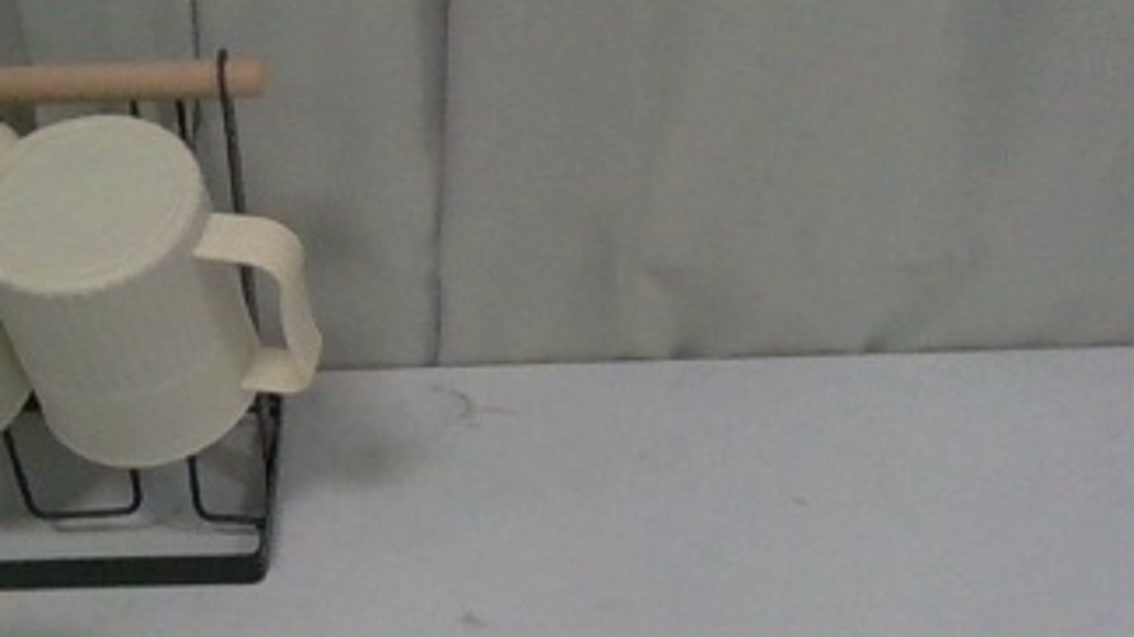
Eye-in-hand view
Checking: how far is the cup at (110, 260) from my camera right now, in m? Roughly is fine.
0.42m
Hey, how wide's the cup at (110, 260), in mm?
89mm
